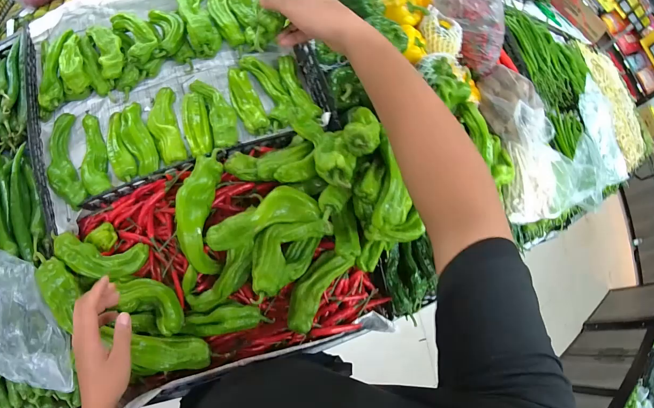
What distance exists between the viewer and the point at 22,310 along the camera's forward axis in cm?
31.4

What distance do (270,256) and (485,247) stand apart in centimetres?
26.5

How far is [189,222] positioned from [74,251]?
0.589 ft

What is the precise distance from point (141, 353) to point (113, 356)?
0.344ft

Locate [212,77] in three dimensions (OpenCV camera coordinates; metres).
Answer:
(-0.208, -0.250, 0.577)

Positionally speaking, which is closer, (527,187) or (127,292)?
(127,292)

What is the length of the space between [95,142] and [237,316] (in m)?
0.381

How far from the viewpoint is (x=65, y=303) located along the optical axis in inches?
12.65

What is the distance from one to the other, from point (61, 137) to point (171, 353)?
43.0cm

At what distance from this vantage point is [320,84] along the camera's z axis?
0.571 m

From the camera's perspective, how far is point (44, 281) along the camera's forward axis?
1.019 feet

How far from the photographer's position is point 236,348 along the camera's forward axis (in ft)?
1.481

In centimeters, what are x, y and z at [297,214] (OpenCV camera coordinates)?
(-3.9, 1.3, 43.0)

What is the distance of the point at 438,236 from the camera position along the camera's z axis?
0.288 m

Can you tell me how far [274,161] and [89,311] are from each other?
0.298 meters

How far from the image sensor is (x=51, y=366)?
30.7 cm

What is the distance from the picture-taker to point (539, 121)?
0.559 m

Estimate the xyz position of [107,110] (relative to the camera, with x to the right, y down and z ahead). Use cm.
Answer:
(-39.3, -19.3, 49.9)

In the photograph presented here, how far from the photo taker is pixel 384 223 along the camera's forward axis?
41.7cm
